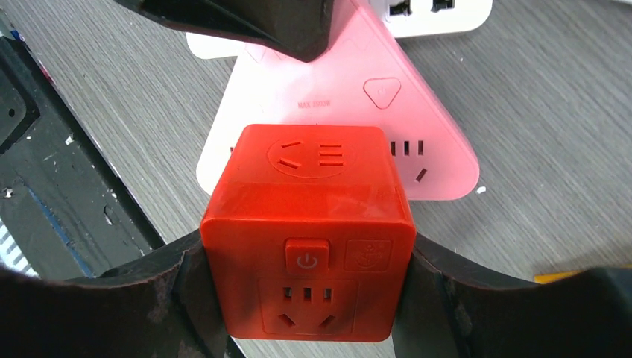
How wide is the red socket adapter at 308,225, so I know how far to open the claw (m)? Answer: That'd be about 0.059m.
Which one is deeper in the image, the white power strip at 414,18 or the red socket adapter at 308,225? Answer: The white power strip is more distant.
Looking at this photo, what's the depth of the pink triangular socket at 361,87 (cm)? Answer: It's 14.4cm away.
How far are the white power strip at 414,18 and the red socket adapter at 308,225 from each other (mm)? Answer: roughly 122mm
